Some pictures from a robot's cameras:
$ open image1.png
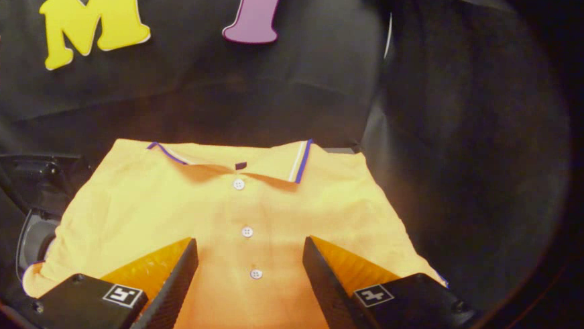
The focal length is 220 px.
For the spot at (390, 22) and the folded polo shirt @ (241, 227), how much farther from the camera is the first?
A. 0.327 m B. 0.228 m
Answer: B.
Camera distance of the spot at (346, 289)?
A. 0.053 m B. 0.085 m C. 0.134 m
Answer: B.
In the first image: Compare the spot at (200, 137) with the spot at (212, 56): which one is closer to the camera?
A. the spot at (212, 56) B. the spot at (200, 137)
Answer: A.
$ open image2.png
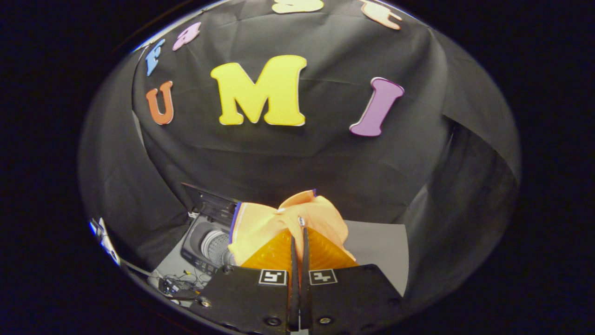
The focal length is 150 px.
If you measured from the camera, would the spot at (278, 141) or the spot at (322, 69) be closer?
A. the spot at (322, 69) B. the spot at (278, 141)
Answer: A.
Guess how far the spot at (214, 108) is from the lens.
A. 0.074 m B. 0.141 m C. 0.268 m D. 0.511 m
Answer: D.
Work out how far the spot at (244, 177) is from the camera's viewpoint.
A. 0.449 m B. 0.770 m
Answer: B.
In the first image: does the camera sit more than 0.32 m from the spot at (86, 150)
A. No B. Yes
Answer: B.
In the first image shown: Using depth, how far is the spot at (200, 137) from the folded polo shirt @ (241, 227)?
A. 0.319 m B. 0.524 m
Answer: B.
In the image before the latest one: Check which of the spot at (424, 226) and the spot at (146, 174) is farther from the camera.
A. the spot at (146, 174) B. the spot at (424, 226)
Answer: B.
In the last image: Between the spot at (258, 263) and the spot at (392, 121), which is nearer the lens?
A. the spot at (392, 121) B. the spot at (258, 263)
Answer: B.
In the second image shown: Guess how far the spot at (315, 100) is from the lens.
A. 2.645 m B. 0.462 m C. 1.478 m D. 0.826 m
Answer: B.
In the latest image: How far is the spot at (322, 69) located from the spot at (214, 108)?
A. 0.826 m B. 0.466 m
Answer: B.
